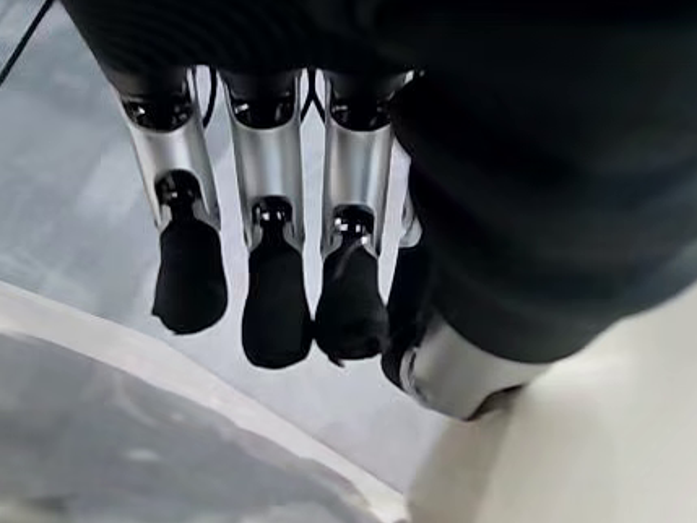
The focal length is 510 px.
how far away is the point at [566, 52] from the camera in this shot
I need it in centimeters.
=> I'd estimate 5.0 cm.
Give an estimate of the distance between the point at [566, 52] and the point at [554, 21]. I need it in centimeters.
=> Somewhere around 0.3 cm.
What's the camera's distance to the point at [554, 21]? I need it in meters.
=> Estimated at 0.048 m.
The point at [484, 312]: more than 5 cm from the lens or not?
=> Yes
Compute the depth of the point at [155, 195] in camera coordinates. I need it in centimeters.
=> Its depth is about 13.4 cm.
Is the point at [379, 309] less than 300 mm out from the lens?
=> Yes
